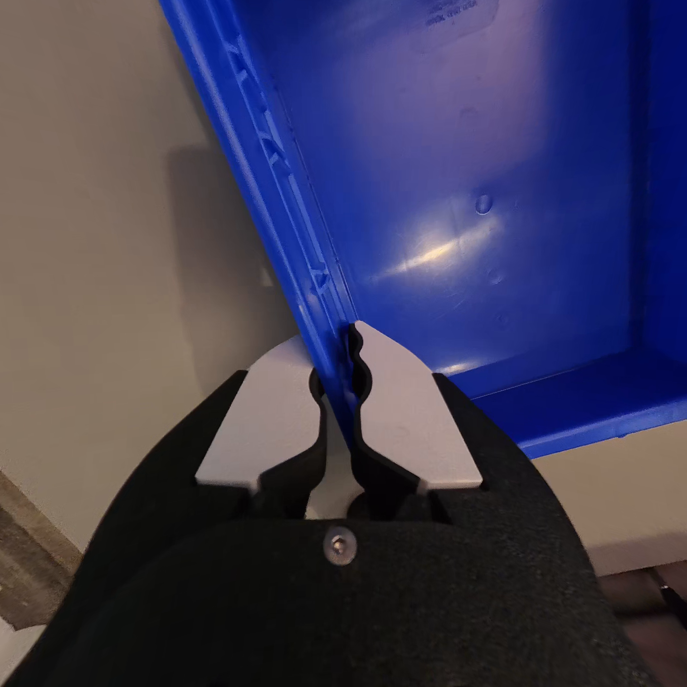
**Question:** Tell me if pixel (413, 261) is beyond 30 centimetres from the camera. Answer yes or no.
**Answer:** No.

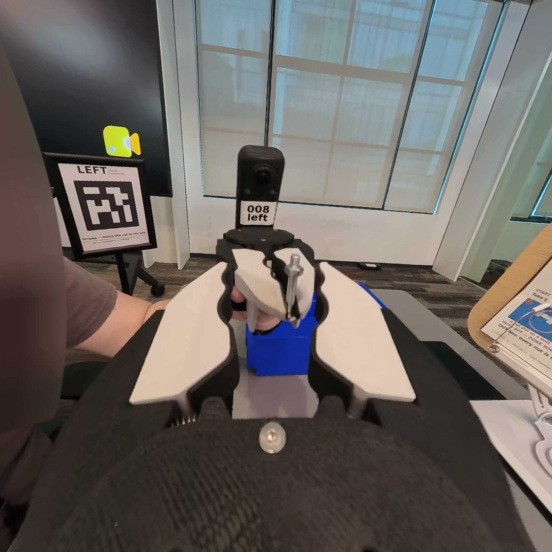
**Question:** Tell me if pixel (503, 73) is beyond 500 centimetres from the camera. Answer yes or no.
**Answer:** No.

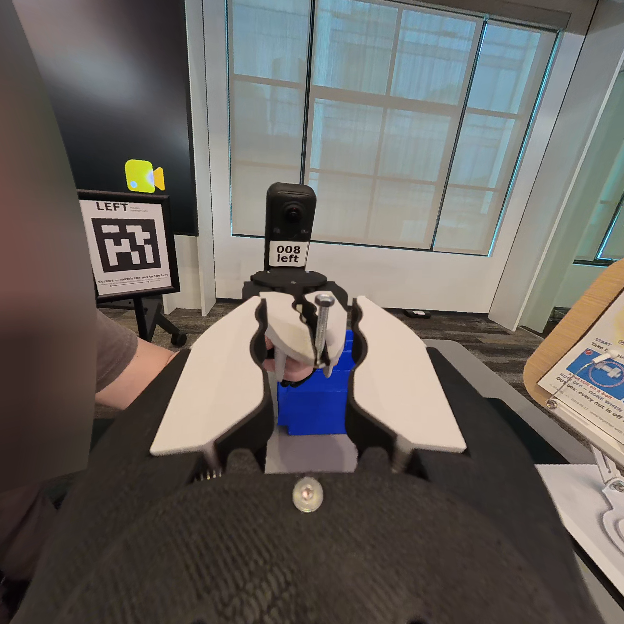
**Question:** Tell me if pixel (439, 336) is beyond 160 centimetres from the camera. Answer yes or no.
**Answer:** Yes.

